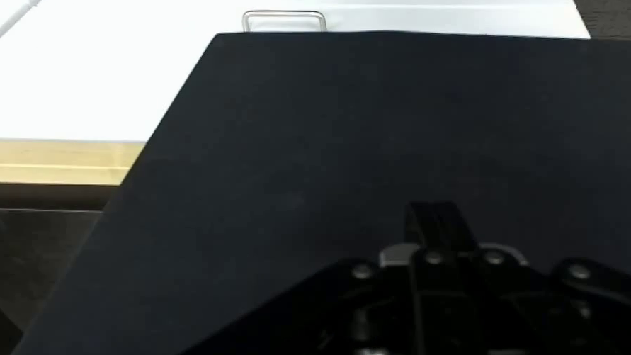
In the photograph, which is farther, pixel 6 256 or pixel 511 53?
pixel 6 256

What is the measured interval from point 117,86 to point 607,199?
554 millimetres

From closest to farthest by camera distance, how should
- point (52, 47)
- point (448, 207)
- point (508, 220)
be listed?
point (448, 207) → point (508, 220) → point (52, 47)

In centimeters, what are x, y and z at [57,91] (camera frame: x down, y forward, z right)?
(-10.2, 62.9, -30.2)

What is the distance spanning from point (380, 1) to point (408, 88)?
1.605 feet

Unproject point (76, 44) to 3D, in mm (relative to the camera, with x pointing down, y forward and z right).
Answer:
(-174, 702, -313)

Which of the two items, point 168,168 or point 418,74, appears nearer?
point 168,168

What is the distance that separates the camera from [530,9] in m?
0.683

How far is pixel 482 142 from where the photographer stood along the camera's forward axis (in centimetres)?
24.6

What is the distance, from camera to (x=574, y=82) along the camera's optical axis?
0.283 metres

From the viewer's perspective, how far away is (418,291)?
0.345 feet

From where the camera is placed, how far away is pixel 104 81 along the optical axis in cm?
63.6

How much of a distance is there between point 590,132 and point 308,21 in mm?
497

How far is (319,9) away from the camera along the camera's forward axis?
0.725 meters

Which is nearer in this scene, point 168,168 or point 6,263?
point 168,168

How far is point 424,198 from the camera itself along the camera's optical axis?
0.718 feet

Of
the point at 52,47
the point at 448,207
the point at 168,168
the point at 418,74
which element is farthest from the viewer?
the point at 52,47

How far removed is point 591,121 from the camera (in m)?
0.255

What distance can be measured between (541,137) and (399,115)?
0.230 feet

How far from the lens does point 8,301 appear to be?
2.270ft

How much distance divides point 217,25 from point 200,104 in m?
0.464

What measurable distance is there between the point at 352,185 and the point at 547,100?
0.124 metres

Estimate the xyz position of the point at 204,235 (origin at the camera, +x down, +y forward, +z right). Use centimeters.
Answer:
(2.3, 20.7, -4.4)
